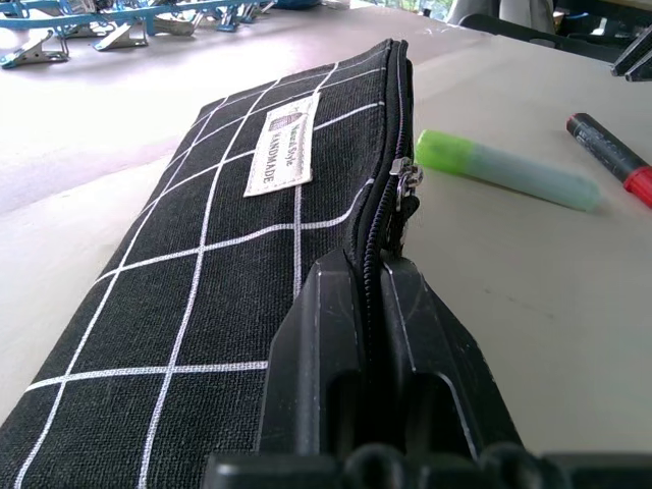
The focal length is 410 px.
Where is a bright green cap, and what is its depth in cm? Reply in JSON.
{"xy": [442, 152], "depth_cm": 26.0}
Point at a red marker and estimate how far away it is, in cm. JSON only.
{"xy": [628, 167], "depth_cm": 26.3}
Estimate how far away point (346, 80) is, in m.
0.166
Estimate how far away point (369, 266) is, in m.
0.086
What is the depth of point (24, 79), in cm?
33.4
